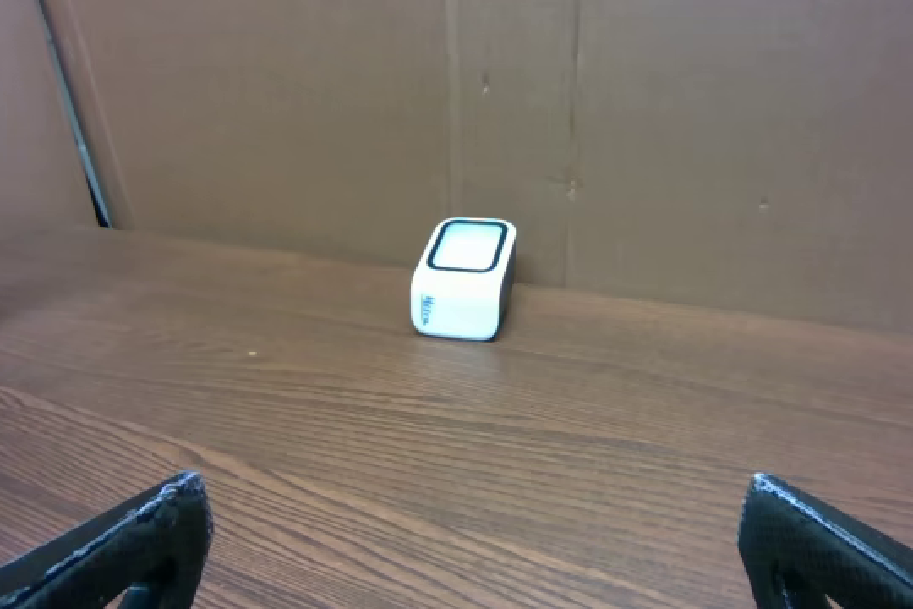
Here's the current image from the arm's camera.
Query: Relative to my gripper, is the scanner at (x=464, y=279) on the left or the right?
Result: Left
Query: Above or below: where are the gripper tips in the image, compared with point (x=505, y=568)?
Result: Above
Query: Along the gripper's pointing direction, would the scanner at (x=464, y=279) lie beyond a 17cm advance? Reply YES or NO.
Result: YES
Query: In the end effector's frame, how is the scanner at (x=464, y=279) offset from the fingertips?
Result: Left 1.0cm, down 12.7cm, forward 41.4cm
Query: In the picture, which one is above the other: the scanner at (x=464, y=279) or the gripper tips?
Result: The scanner at (x=464, y=279)
